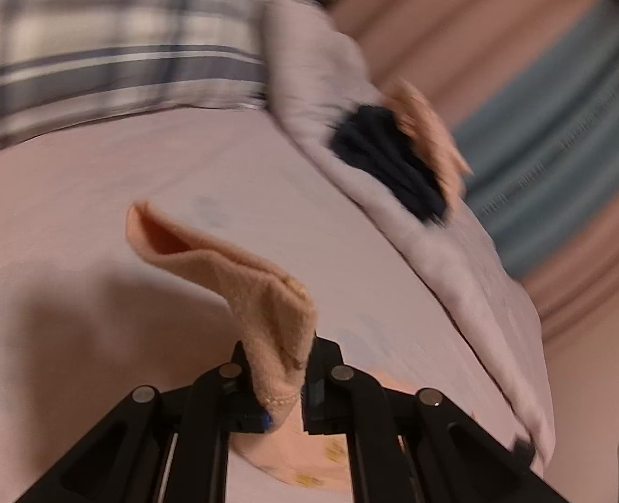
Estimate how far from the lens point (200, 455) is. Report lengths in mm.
45 mm from the camera.
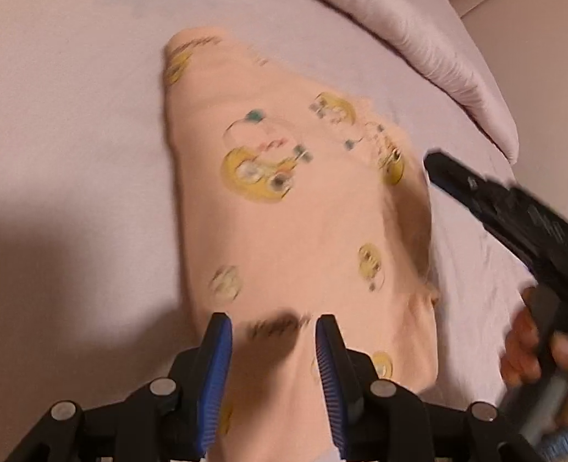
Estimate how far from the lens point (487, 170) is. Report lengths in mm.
531 mm from the camera.
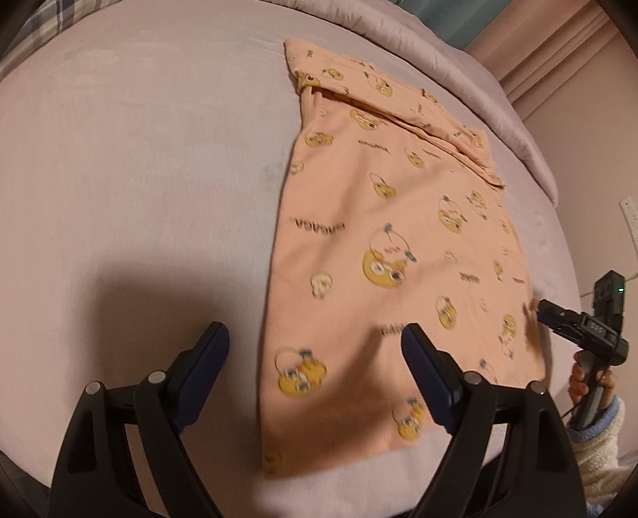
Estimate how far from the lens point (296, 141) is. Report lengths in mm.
174 mm from the camera.
